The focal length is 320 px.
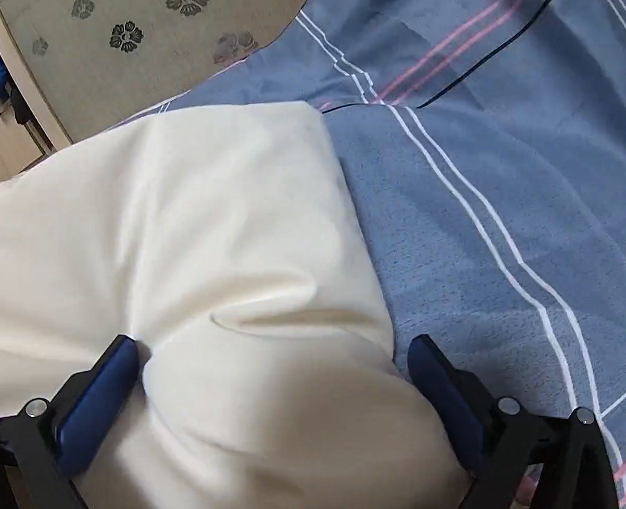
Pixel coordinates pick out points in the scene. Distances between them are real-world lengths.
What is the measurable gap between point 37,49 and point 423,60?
0.81m

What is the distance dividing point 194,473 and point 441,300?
12.0 cm

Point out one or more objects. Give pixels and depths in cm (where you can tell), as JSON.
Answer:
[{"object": "blue bedspread", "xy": [515, 168], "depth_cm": 19.8}, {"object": "cream garment", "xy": [198, 242]}]

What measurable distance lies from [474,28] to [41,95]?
0.87m

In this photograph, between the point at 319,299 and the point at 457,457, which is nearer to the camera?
the point at 457,457

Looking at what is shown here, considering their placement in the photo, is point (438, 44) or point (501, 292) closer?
point (501, 292)

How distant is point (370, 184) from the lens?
19.9 centimetres

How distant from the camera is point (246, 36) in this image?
1.952ft

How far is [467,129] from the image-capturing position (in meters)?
0.24

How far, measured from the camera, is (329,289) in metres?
0.11

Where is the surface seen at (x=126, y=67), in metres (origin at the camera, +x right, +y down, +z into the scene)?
(-0.414, -0.433, 0.550)

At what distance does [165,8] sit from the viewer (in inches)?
19.21

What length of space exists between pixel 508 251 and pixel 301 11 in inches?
19.98

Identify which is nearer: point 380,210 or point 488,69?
point 380,210

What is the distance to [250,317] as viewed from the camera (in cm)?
10.3

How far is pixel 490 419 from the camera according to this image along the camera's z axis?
6.7cm

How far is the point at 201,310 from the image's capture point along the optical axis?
0.11 meters

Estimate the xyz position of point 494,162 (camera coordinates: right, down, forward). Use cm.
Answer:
(13.7, -6.7, 20.5)
